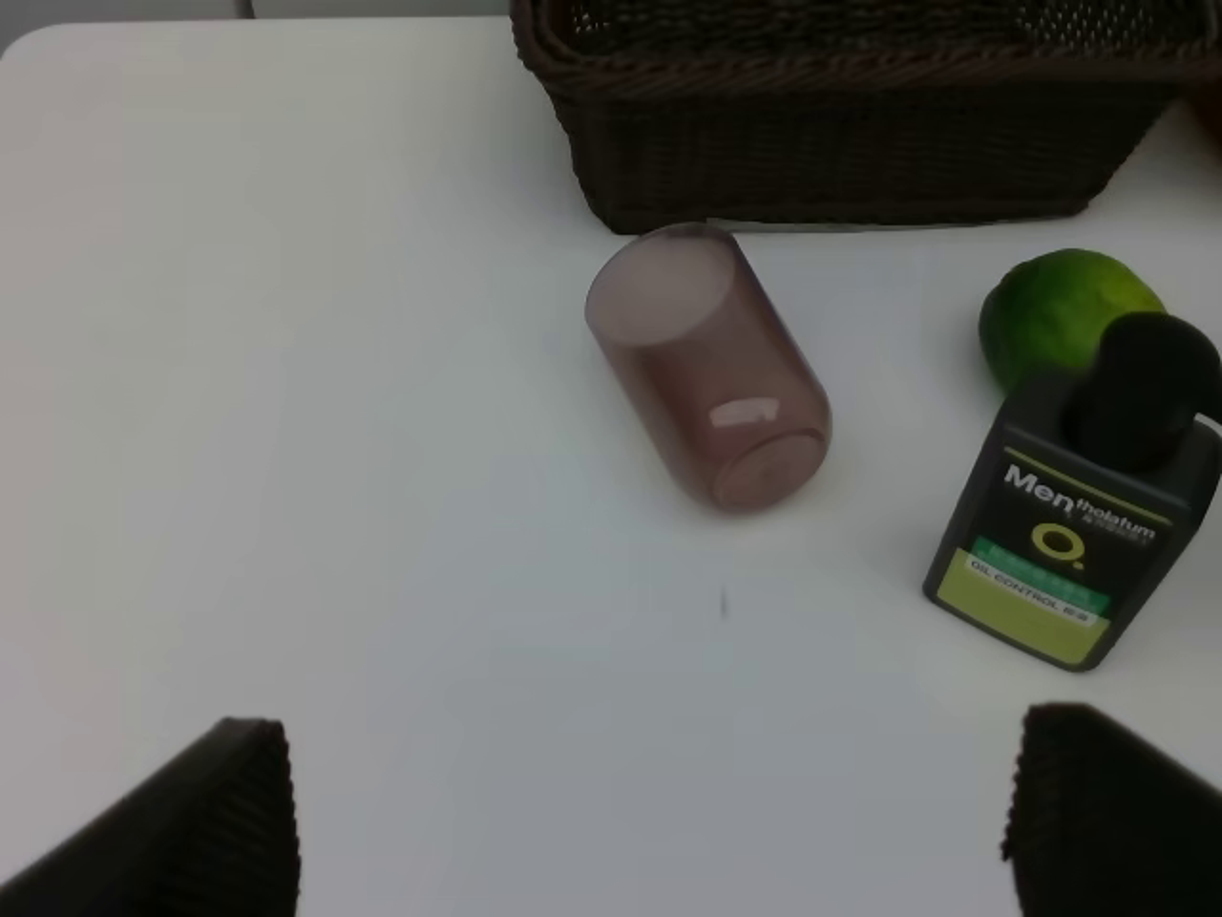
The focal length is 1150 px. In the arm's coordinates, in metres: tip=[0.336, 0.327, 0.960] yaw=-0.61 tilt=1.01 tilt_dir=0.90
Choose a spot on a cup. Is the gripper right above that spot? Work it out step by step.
Cup: pixel (711, 363)
Where the gripper would land: below the picture
Gap right in the picture: about 0.048 m
Gap up in the picture: about 0.216 m
Picture right, in the arm's axes = (cos(yaw), sin(yaw)) = (cos(-0.61), sin(-0.61)) = (0.820, -0.573)
Picture up, in the arm's axes = (-sin(yaw), cos(yaw)) = (0.573, 0.820)
Move = gap right * picture right + gap up * picture up = 0.048 * (0.820, -0.573) + 0.216 * (0.573, 0.820) = (0.163, 0.150) m
Goal = tip + move = (0.336, 0.327) + (0.163, 0.150) = (0.499, 0.477) m
Distance to move = sqrt(0.163^2 + 0.150^2) = 0.222 m
Lined up (within 0.02 m)? 0.222 >= 0.02, so no
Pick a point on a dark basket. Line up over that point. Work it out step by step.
Dark basket: pixel (842, 144)
Where the gripper would land: below the picture
Gap right in the picture: about 0.109 m
Gap up in the picture: about 0.340 m
Picture right, in the arm's axes = (cos(yaw), sin(yaw)) = (cos(-0.61), sin(-0.61)) = (0.820, -0.573)
Picture up, in the arm's axes = (-sin(yaw), cos(yaw)) = (0.573, 0.820)
Move = gap right * picture right + gap up * picture up = 0.109 * (0.820, -0.573) + 0.340 * (0.573, 0.820) = (0.284, 0.216) m
Goal = tip + move = (0.336, 0.327) + (0.284, 0.216) = (0.620, 0.543) m
Distance to move = sqrt(0.284^2 + 0.216^2) = 0.357 m
Lined up before the move (within 0.02 m)? 0.357 >= 0.02, so no
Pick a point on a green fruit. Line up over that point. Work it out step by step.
Green fruit: pixel (1060, 316)
Where the gripper would land: below the picture
Gap right in the picture: about 0.183 m
Gap up in the picture: about 0.250 m
Picture right, in the arm's axes = (cos(yaw), sin(yaw)) = (cos(-0.61), sin(-0.61)) = (0.820, -0.573)
Picture up, in the arm's axes = (-sin(yaw), cos(yaw)) = (0.573, 0.820)
Move = gap right * picture right + gap up * picture up = 0.183 * (0.820, -0.573) + 0.250 * (0.573, 0.820) = (0.293, 0.100) m
Goal = tip + move = (0.336, 0.327) + (0.293, 0.100) = (0.629, 0.427) m
Distance to move = sqrt(0.293^2 + 0.100^2) = 0.310 m
Lined up before the move (within 0.02 m)? 0.310 >= 0.02, so no
